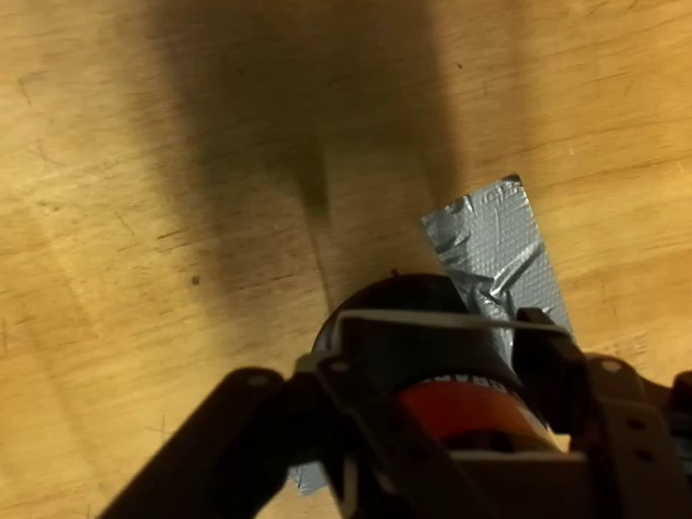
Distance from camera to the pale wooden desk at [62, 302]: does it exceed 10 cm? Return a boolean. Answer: true
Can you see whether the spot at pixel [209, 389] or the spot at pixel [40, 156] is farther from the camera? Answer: the spot at pixel [209, 389]
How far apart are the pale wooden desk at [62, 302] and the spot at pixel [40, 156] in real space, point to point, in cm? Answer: 6.5 cm
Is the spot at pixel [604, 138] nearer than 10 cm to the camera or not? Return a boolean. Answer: false
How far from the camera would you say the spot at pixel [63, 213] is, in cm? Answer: 22.5 cm
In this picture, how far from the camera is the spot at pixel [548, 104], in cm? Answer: 23.0 cm
